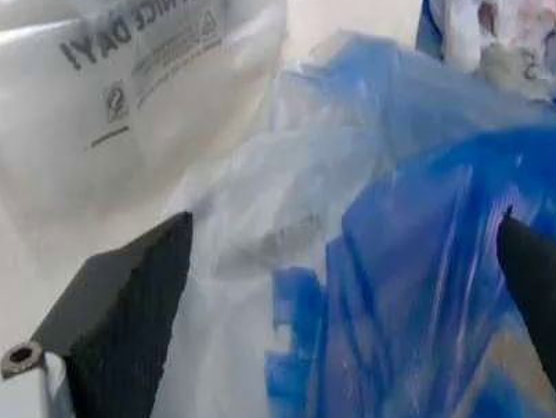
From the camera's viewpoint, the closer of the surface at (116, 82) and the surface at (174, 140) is the surface at (116, 82).
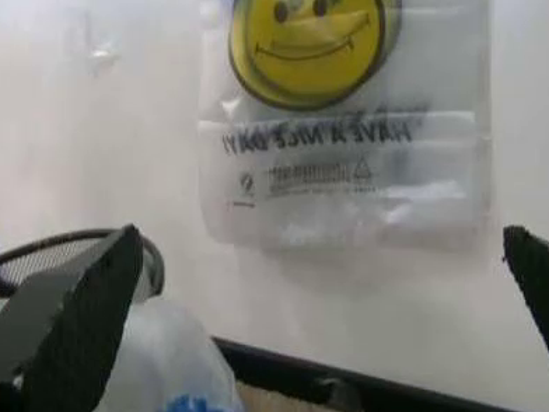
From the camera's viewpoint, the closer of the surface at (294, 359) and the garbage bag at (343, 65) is the garbage bag at (343, 65).
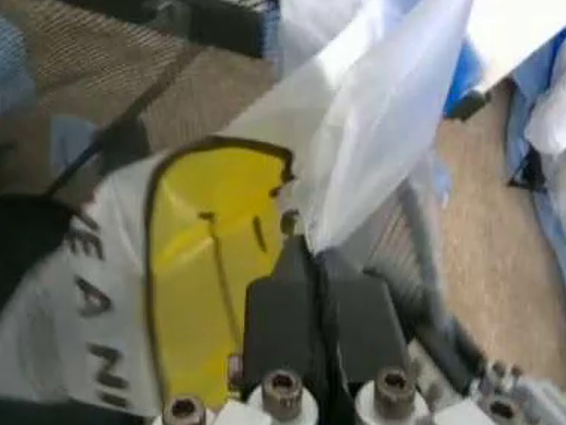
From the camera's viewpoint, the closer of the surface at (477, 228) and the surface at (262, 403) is the surface at (262, 403).
